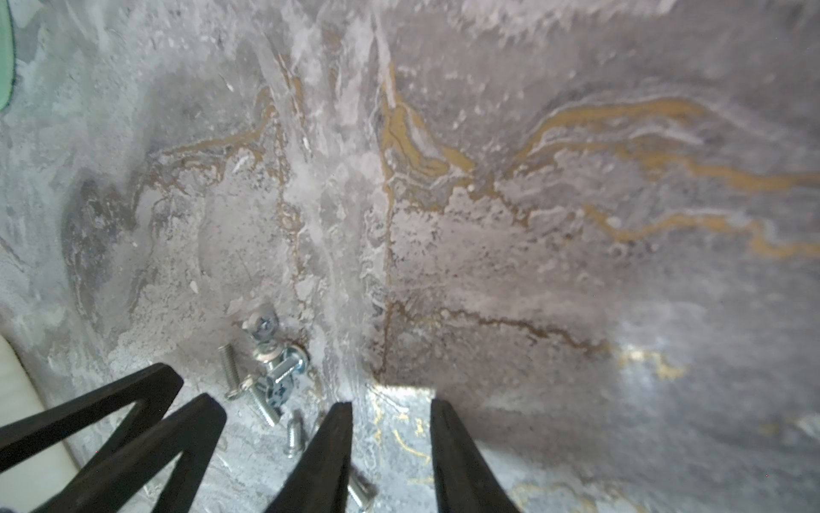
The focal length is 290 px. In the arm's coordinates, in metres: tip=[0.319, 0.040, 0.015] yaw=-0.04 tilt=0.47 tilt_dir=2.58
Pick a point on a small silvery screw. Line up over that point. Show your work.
Small silvery screw: at (291, 447)
Spot straight below the gripper: (403, 401)
Offset right in the picture ≈ -0.050 m
Offset up in the picture ≈ -0.036 m
Picture right, in the arm's axes = (cos(yaw), sin(yaw)) = (cos(-0.04), sin(-0.04)) = (0.999, -0.040)
Picture up, in the arm's axes = (-sin(yaw), cos(yaw)) = (0.040, 0.999)
Move = offset right × picture right + offset up × picture up = -0.050 × (0.999, -0.040) + (-0.036) × (0.040, 0.999) = (-0.051, -0.034) m
Goal = tip + move = (0.319, 0.040) + (-0.051, -0.034) = (0.268, 0.006) m
Distance to move = √((-0.051)² + (-0.034)²) = 0.061 m
Lined up already (within 0.02 m)? 0.061 ≥ 0.02, so no
